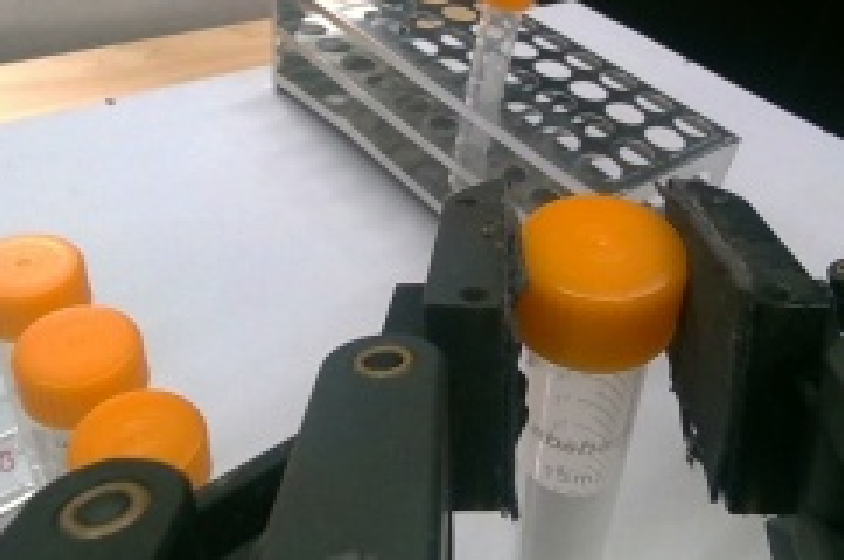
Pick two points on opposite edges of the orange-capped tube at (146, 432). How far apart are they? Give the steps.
Real size ≈ 2.0 cm
Edges: (83, 423), (207, 441)
Size in pixels = sqrt((207 - 83)^2 + (441 - 423)^2) = 125 px
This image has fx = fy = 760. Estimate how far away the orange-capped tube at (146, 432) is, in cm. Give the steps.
Depth = focal length * real size / size in pixels = 760 * 2.0 / 125 = 12.2 cm
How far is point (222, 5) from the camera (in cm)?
217.7
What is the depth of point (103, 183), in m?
0.359
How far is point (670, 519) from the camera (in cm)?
27.1
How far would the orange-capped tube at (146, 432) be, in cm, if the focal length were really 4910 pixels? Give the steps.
Depth = focal length * real size / size in pixels = 4910 * 2.0 / 125 = 78.6 cm
